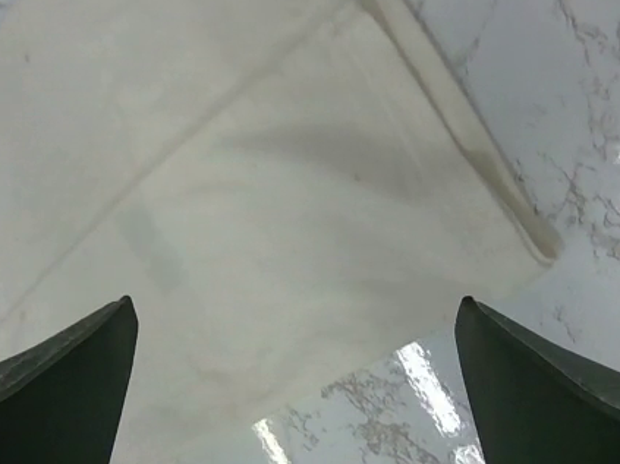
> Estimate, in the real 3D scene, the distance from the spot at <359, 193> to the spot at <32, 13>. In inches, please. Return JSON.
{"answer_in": 10.3}
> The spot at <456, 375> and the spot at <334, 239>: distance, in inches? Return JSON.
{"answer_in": 3.8}
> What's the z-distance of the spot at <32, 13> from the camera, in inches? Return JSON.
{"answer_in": 15.1}
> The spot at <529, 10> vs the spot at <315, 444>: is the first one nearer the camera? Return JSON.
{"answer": true}
